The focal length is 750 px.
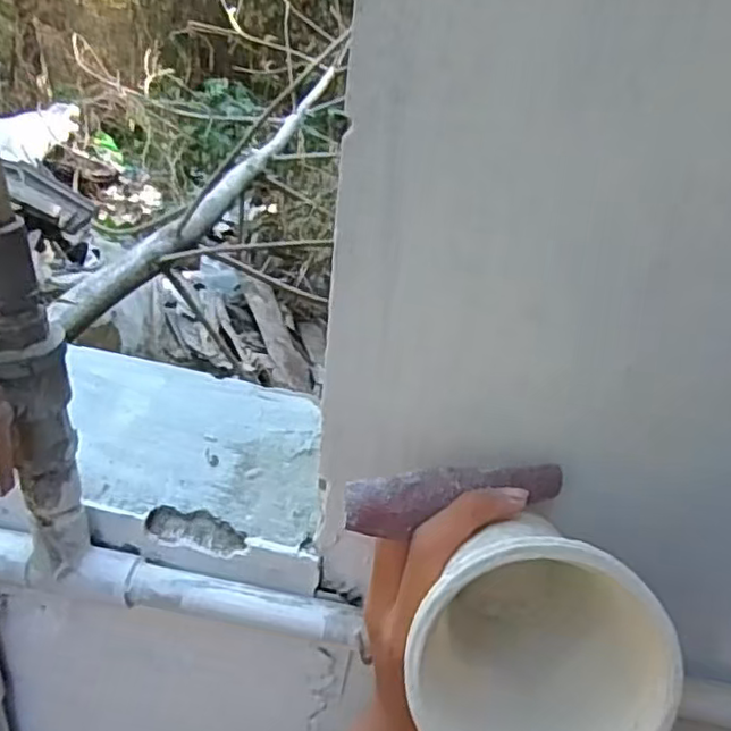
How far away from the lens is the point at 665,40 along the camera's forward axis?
0.259 metres

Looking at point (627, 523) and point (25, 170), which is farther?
point (25, 170)

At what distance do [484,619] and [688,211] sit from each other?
20.5 centimetres

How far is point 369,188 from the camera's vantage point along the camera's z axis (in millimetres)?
304

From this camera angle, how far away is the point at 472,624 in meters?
0.352

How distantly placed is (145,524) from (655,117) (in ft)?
1.096

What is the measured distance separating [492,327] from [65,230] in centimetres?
225.6

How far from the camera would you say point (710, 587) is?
0.354 m

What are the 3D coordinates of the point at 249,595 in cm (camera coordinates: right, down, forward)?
(-6.4, 12.6, 41.0)

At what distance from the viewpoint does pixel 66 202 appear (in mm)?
2340

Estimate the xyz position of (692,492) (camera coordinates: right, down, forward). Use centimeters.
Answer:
(14.8, 5.7, 33.7)

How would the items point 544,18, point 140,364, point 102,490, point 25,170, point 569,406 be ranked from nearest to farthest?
point 544,18
point 569,406
point 102,490
point 140,364
point 25,170

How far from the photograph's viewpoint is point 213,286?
2.186m

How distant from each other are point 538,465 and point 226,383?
0.274 meters

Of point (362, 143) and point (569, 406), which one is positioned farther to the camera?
point (569, 406)

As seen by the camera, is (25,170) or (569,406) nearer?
(569,406)

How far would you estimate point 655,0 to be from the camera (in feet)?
0.829

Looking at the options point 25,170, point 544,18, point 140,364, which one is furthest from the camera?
point 25,170

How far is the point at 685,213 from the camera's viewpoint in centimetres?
28.5

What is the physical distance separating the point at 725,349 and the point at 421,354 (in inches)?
4.98

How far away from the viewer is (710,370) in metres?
0.313

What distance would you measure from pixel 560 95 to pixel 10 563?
0.376 meters

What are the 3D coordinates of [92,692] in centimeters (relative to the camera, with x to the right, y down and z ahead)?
(-19.4, 23.3, 53.2)
